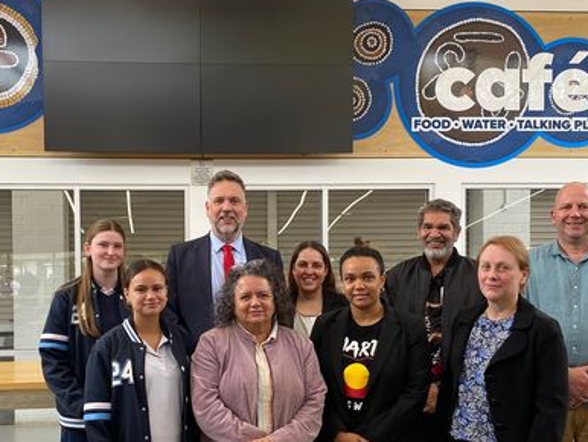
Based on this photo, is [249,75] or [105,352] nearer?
[105,352]

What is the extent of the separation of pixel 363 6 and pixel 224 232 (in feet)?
12.3

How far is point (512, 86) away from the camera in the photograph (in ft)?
20.8

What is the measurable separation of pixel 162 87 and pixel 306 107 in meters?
1.15

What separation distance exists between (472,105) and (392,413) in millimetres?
4417

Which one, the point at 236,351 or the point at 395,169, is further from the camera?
the point at 395,169

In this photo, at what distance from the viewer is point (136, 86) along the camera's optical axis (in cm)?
545

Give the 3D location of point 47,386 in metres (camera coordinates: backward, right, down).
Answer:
(-2.94, -1.09, 0.73)

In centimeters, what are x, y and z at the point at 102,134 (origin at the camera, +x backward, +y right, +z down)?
(-543, -150, -67)

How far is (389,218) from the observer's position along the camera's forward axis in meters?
6.30

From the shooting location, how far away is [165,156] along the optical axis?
5751 millimetres

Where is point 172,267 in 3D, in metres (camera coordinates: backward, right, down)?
(-3.11, -0.55, 0.21)

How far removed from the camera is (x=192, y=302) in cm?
306

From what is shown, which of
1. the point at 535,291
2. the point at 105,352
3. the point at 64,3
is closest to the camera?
the point at 105,352

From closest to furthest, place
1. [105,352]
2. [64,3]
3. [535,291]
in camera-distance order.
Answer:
[105,352] < [535,291] < [64,3]

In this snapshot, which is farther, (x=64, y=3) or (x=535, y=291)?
(x=64, y=3)

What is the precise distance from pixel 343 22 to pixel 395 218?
172 cm

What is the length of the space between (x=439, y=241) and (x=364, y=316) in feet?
2.32

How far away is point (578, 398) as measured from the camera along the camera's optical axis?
2857mm

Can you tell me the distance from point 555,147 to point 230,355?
4858 mm

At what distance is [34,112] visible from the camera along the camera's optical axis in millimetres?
5597

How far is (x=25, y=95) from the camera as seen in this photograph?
18.3ft

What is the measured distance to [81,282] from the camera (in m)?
2.79
